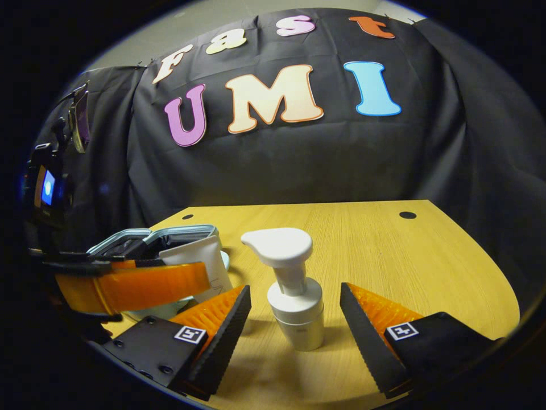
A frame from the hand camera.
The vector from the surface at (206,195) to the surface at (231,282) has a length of 61 cm.
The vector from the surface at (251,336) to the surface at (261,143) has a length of 68 cm.
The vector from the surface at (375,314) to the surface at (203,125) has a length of 86 cm.
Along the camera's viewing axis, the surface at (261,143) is 67 cm out.
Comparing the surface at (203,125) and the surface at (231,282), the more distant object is the surface at (203,125).
